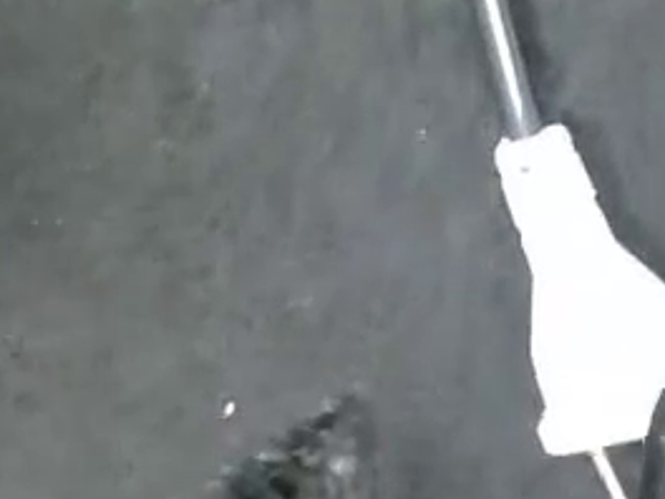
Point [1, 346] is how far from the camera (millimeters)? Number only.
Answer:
161
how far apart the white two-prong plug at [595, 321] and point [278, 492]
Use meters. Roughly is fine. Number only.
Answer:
0.06
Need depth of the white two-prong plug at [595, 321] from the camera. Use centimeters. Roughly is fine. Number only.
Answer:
15
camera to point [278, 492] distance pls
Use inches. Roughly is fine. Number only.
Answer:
4
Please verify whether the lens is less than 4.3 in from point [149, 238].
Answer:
No
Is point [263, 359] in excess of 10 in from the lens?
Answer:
No
